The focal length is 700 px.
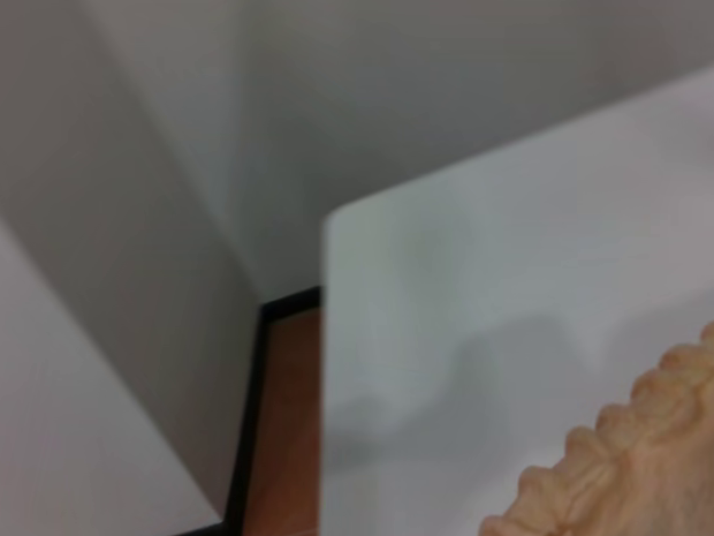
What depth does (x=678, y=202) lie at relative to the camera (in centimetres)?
54.6

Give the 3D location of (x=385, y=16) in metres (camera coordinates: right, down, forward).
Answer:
(0.046, -0.408, 1.141)

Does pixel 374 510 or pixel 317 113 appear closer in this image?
pixel 374 510

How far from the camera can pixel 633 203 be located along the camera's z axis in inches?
22.31

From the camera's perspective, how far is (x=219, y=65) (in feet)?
4.16

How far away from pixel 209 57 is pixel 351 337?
868 millimetres

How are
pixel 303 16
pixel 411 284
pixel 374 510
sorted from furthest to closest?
pixel 303 16 > pixel 411 284 > pixel 374 510

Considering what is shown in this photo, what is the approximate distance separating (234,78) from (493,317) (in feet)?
3.00

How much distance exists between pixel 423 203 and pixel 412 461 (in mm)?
331

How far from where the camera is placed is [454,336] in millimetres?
511

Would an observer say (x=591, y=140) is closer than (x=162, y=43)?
Yes

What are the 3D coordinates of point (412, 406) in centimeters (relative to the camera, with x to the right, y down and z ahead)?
(3.7, 9.3, 46.6)

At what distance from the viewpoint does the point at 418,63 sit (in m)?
1.17

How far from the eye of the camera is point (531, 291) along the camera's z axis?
0.52 metres

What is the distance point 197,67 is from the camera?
128.0 centimetres

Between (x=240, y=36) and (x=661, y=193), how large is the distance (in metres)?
0.87

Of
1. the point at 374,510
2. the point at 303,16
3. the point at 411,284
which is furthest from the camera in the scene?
the point at 303,16

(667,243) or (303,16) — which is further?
(303,16)

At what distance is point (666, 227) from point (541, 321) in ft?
0.42

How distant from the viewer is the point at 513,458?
15.84 inches

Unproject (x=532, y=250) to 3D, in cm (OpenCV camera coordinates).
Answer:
(14.2, -1.4, 56.4)

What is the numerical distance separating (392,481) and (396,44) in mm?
896

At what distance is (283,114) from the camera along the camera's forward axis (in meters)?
1.30
